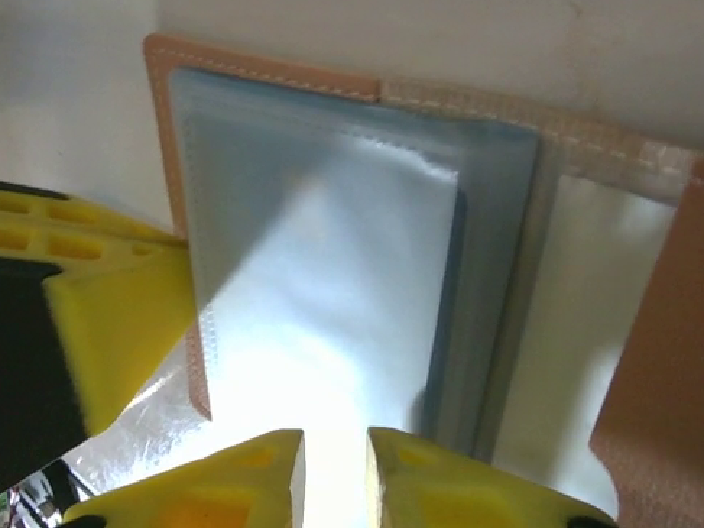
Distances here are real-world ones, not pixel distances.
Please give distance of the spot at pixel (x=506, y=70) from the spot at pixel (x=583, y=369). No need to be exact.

roughly 0.04m

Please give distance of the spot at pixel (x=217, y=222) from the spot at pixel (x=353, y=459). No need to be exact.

roughly 0.05m

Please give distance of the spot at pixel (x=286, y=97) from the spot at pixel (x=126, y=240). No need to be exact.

roughly 0.06m

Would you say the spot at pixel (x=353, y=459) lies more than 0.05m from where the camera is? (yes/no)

yes

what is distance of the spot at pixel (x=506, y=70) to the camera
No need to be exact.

roughly 0.08m

